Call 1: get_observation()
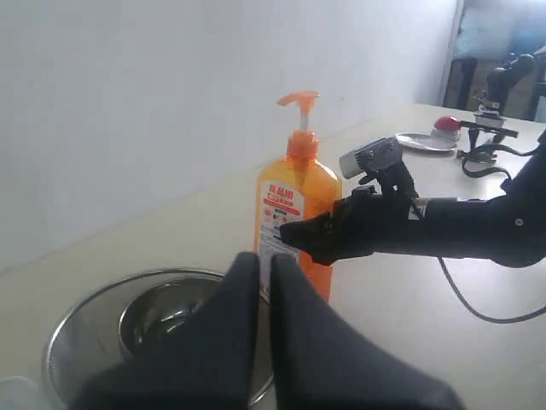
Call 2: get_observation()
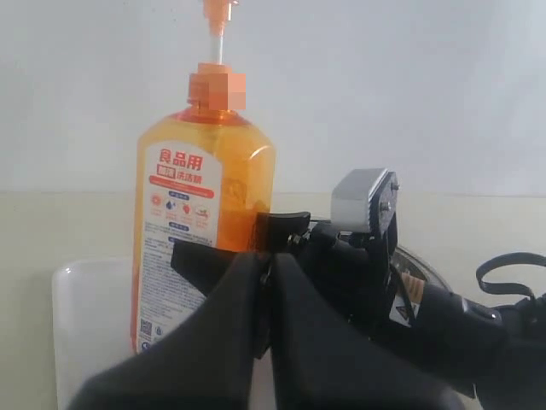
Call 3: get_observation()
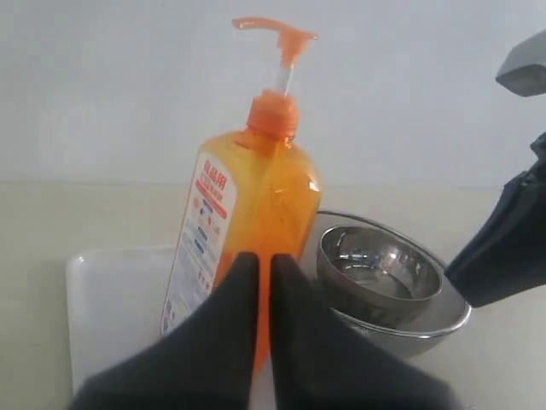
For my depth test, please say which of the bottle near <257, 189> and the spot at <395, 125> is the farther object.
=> The spot at <395, 125>.
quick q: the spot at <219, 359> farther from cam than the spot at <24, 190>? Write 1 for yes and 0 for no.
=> 0
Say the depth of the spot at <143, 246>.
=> About 51.9 cm.
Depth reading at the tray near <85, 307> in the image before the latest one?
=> About 42.1 cm.
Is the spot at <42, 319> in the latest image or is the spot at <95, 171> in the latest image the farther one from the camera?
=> The spot at <95, 171> in the latest image.
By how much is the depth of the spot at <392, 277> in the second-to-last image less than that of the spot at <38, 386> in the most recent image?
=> 7.7 cm.
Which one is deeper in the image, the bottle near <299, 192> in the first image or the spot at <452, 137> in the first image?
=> The spot at <452, 137> in the first image.
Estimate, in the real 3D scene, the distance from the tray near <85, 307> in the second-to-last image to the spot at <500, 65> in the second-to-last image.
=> About 81.6 cm.
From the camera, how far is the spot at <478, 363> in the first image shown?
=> About 48.6 cm.
